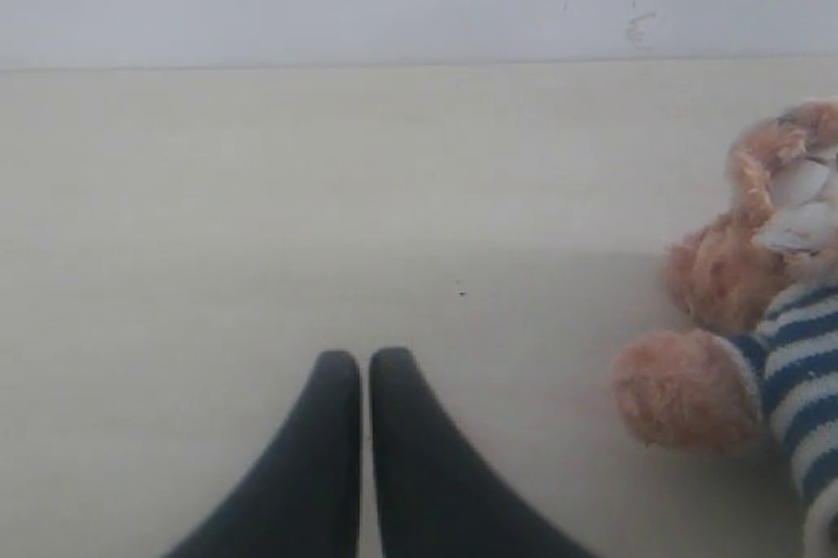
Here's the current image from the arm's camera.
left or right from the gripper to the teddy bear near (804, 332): right
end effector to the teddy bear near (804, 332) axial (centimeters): 16
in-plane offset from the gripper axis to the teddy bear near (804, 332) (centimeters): 16 to the right, 8 down
